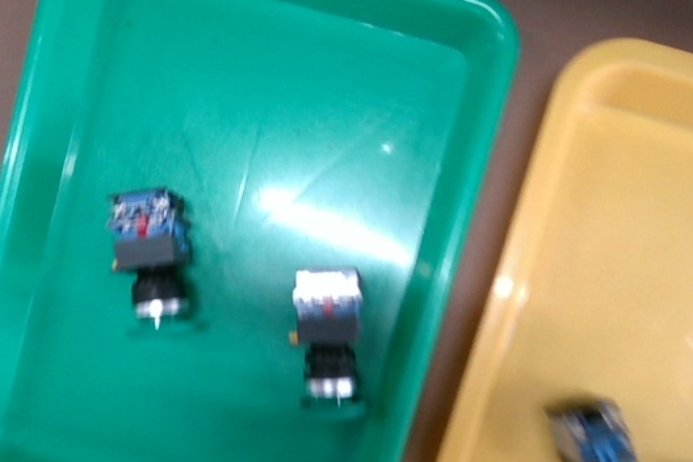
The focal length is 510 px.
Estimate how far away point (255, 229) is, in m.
0.29
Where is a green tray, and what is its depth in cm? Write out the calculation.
Position in the image: (320, 116)
Endpoints: (0, 180), (443, 306)
Apparent span = √((443 - 0)² + (306 - 180)²) = 461 px
Actual span ≈ 24.9 cm
Depth = focal length · actual span / apparent span = 510 · 24.9 / 461 = 27.5 cm
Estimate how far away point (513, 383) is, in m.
0.30
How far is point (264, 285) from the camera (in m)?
0.30
